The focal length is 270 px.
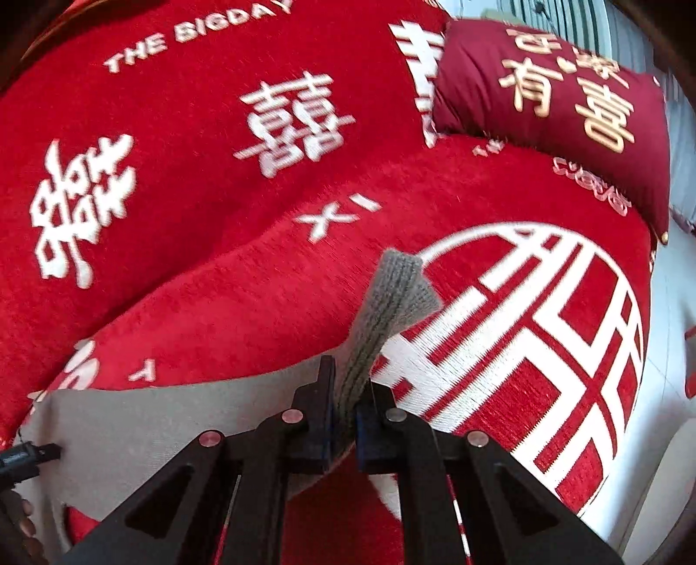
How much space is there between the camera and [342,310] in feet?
0.756

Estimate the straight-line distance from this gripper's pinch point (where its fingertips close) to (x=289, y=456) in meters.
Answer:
0.067

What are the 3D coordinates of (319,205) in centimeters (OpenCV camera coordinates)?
(-3.1, -12.7, 36.0)

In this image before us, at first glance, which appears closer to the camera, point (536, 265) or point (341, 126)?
point (536, 265)

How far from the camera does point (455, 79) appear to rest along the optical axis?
401 millimetres

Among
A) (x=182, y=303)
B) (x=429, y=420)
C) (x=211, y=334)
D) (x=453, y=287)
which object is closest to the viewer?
(x=429, y=420)

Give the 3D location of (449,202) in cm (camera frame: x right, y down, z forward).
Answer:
(13.3, -11.5, 29.7)

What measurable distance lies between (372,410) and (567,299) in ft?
0.658

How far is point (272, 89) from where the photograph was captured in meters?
0.296

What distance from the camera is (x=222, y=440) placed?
0.066m

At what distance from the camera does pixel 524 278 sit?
0.192m

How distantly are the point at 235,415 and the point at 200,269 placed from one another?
224mm

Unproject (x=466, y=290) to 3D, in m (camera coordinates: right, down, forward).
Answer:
(0.102, -0.005, 0.203)

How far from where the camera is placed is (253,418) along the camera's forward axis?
160 mm

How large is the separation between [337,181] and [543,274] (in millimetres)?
323

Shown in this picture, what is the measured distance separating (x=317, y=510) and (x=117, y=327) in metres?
0.342

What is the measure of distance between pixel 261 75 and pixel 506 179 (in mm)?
390

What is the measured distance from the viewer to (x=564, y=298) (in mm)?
167

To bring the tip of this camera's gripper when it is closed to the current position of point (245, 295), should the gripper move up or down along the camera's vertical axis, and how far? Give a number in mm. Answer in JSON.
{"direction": "up", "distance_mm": 37}

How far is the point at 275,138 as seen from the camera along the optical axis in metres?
0.329

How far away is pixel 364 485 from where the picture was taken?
133 mm

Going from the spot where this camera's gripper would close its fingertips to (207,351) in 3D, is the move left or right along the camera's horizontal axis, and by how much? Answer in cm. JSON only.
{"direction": "left", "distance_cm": 12.5}

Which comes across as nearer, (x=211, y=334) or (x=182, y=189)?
(x=211, y=334)

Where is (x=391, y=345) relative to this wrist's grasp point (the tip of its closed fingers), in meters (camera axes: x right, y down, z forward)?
(0.036, 0.000, 0.065)

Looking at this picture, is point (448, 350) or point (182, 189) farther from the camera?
point (182, 189)

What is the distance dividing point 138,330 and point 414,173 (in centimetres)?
44.9

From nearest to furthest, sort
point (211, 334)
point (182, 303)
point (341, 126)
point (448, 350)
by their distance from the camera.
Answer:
point (448, 350) → point (211, 334) → point (182, 303) → point (341, 126)
